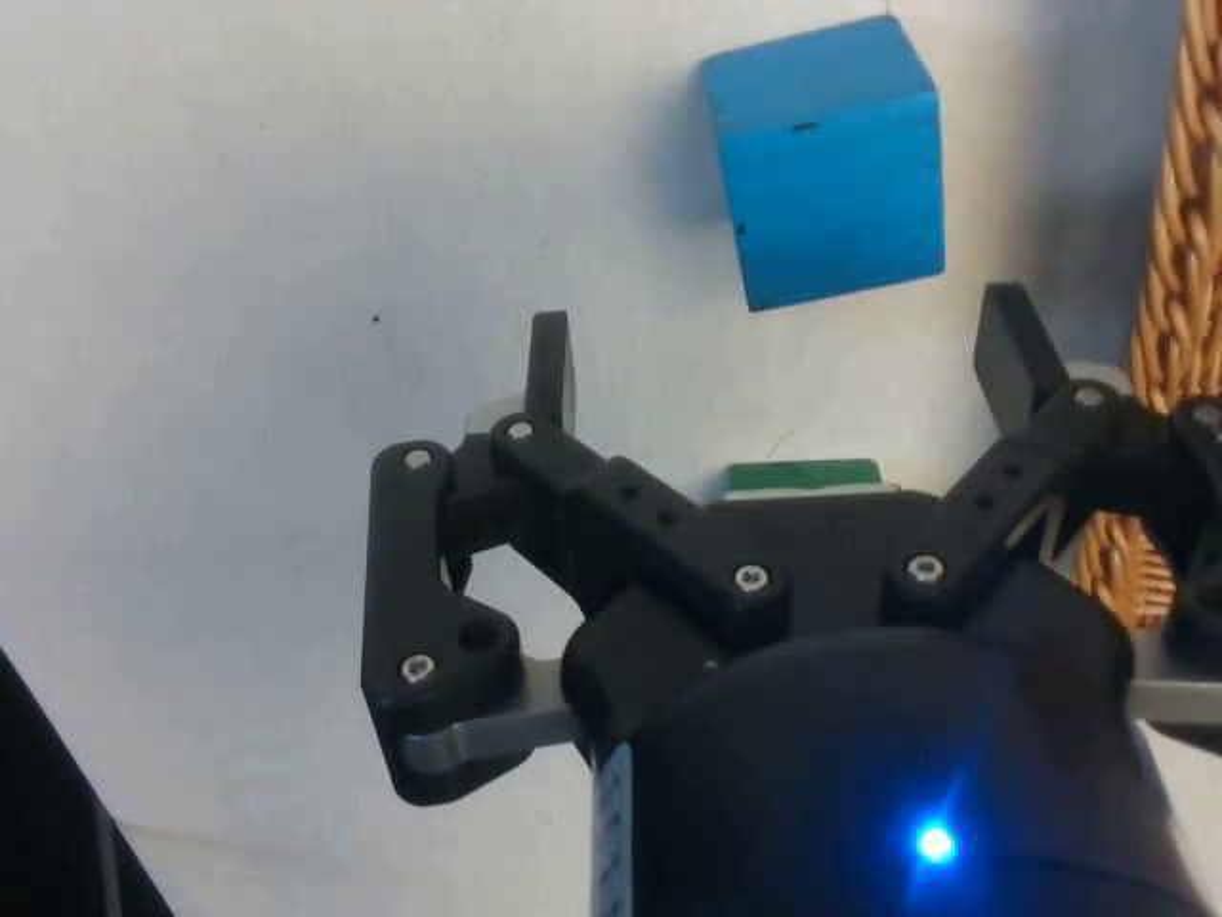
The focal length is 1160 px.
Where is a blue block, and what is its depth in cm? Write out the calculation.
Location: (823, 165)
Endpoints: (721, 184), (942, 139)
Size in the image = sqrt((942 - 721)^2 + (184 - 139)^2) = 226 px
Real size: about 5.1 cm
Distance = focal length * real size / size in the image = 1160 * 5.1 / 226 = 26.2 cm
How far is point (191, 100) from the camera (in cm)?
31.1
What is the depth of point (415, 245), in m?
0.34
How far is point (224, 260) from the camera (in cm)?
34.4
